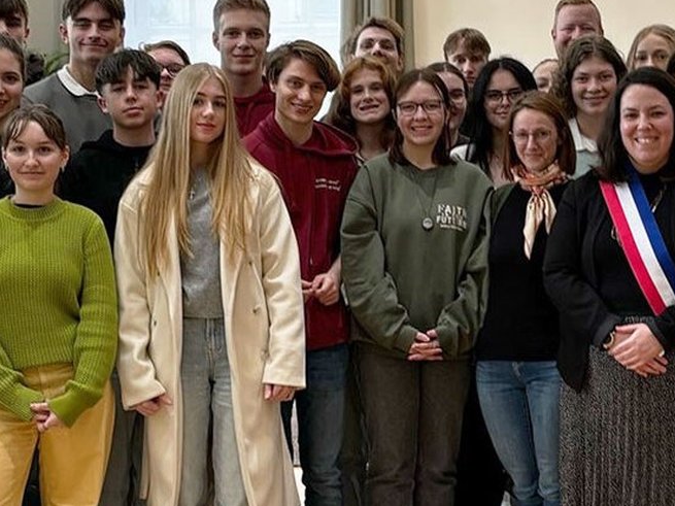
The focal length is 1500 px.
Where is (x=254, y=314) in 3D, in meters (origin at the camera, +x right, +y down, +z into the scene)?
(-0.21, 0.15, 3.72)

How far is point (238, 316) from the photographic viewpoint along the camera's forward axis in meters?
3.70

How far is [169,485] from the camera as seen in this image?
3669mm

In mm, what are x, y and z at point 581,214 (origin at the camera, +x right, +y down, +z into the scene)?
(579, -91, 3543)

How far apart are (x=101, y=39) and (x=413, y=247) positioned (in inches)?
43.2

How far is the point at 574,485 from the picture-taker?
3514mm

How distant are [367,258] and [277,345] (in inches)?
15.0

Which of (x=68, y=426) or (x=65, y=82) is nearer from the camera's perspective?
(x=68, y=426)

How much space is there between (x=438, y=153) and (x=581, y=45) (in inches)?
19.7

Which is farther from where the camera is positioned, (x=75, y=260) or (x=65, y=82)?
(x=65, y=82)

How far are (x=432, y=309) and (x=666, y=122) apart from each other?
84 cm

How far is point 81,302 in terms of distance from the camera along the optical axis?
142 inches

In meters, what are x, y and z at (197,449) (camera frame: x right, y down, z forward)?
(-0.35, 0.49, 3.72)

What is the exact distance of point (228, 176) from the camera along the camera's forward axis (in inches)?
146

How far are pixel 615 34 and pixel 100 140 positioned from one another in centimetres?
492

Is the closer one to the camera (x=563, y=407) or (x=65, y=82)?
(x=563, y=407)

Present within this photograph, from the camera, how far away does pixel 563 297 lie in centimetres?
350

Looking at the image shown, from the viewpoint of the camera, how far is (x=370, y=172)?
3.98 metres

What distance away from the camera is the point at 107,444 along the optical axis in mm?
3683

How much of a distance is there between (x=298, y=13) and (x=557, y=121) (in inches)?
196

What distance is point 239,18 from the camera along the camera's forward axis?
434 centimetres
